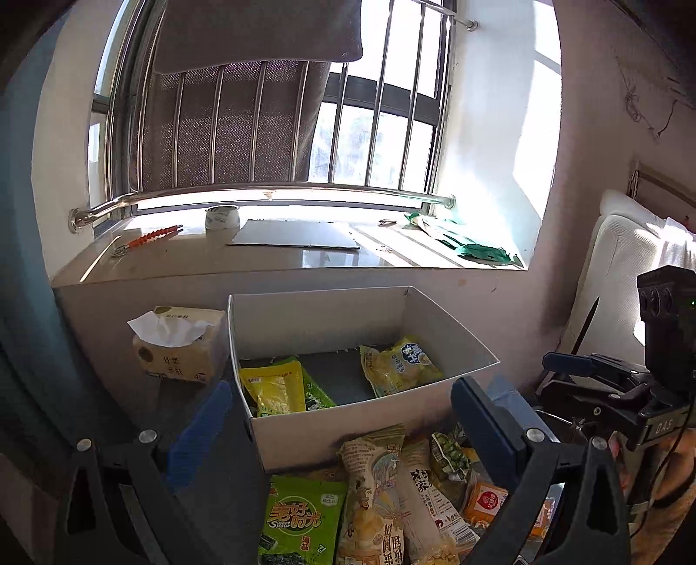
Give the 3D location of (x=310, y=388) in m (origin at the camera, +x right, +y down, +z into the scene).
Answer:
(-0.044, 0.119, 0.352)

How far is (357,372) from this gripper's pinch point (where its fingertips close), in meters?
0.291

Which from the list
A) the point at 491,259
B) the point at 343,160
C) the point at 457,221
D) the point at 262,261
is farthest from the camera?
the point at 457,221

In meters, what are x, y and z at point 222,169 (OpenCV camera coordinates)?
(-0.371, -0.406, 0.691)

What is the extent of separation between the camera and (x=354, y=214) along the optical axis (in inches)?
35.13

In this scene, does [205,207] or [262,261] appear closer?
[262,261]

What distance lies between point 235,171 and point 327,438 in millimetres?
781

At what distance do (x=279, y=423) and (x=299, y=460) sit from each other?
8.5 cm

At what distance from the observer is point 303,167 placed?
0.777 meters

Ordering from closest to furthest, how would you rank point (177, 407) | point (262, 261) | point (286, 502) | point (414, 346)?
1. point (286, 502)
2. point (177, 407)
3. point (414, 346)
4. point (262, 261)

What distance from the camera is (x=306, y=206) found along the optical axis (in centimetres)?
92.3

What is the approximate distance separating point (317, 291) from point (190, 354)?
0.201 metres

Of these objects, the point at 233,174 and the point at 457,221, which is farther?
the point at 457,221

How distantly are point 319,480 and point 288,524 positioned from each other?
0.214ft

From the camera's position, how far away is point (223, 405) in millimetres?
98

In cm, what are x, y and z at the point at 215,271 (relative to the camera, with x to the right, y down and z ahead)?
(-21.1, -4.9, 41.0)

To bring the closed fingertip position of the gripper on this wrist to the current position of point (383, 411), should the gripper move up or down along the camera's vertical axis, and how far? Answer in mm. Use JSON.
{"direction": "down", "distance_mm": 71}

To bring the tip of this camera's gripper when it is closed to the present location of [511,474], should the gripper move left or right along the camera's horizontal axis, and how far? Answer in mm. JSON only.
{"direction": "right", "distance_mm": 51}

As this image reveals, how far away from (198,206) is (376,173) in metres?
0.639

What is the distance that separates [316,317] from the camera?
15.85 inches

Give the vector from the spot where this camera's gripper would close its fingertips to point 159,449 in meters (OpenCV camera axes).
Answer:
(-0.054, 0.009, -0.074)

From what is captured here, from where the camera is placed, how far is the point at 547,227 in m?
0.591

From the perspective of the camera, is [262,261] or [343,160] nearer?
[262,261]

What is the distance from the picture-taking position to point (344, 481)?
239mm

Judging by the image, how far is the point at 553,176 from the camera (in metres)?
0.507

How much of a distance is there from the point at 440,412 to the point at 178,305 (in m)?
0.437

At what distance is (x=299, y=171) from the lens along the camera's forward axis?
782 millimetres
